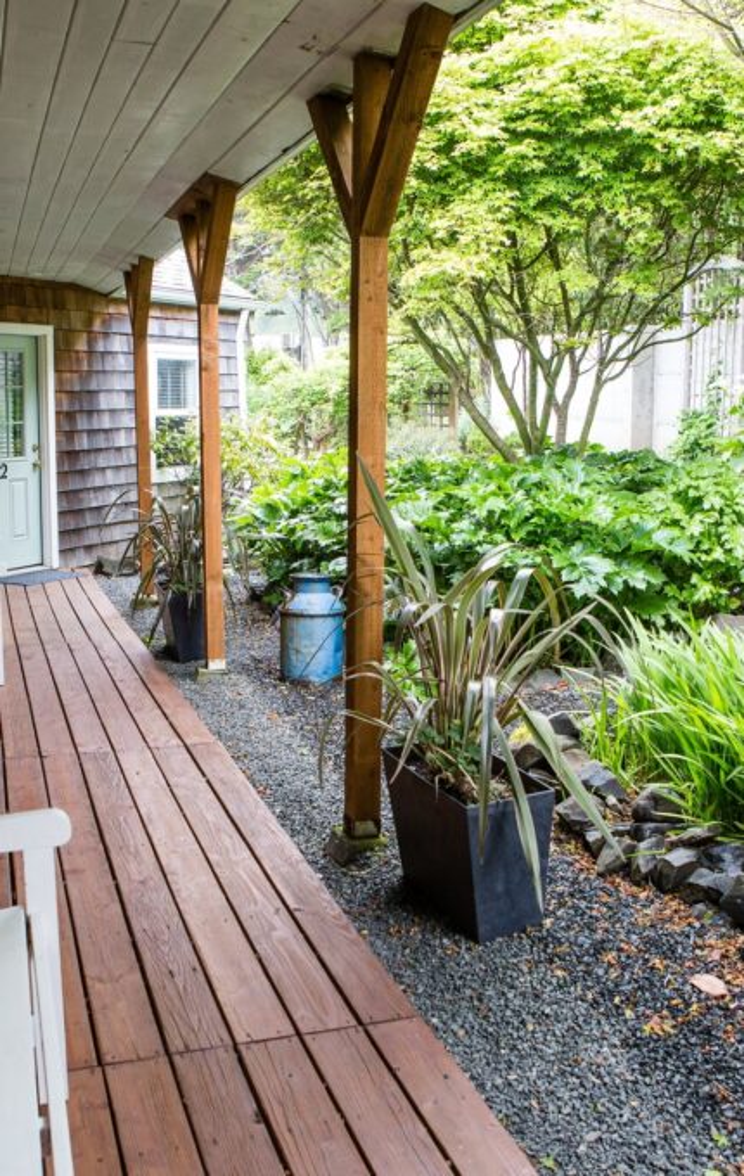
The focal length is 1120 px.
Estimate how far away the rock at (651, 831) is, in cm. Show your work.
Opposite edges: (631, 832), (668, 830)
Real span ≈ 11.0 cm
Apparent span = √((668 − 631)² + (832 − 830)²) = 37 px
Depth = focal length × real span / apparent span = 1120 × 11.0 / 37 = 333.0 cm
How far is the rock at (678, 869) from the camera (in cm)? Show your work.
Opposite edges: (693, 848), (659, 889)
Real span ≈ 14.2 cm
Apparent span = √((693 − 659)² + (889 − 848)²) = 53 px
Depth = focal length × real span / apparent span = 1120 × 14.2 / 53 = 300.1 cm
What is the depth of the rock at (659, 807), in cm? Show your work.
Opposite edges: (631, 809), (681, 809)
Real span ≈ 15.3 cm
Apparent span = 681 − 631 = 50 px
Depth = focal length × real span / apparent span = 1120 × 15.3 / 50 = 342.7 cm
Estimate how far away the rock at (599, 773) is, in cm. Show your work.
Opposite edges: (569, 750), (620, 801)
Real span ≈ 22.9 cm
Apparent span = √((620 − 569)² + (801 − 750)²) = 72 px
Depth = focal length × real span / apparent span = 1120 × 22.9 / 72 = 356.2 cm
